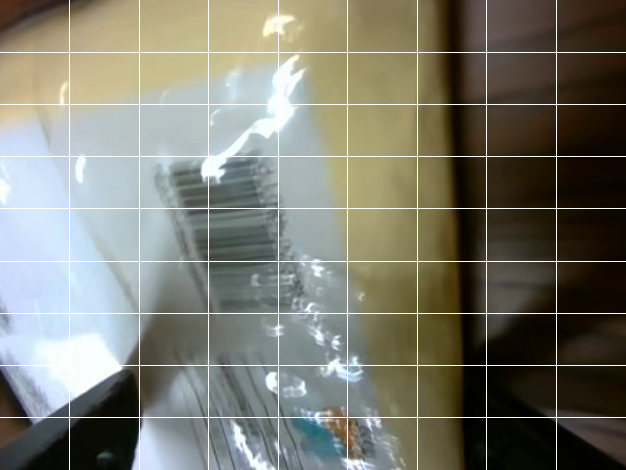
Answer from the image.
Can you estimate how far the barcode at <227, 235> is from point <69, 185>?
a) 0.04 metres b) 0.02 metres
a
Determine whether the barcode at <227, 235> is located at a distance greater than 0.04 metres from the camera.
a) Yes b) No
a
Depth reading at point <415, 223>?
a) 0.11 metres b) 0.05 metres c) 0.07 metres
c
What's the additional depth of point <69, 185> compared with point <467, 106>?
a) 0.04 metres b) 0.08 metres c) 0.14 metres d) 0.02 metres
d
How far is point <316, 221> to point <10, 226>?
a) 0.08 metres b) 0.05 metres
a
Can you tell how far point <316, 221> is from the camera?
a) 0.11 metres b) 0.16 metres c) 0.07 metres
c
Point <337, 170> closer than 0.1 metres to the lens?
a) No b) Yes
b
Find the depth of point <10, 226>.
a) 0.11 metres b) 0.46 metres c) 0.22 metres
a
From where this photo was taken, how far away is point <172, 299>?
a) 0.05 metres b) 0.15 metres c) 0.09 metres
c
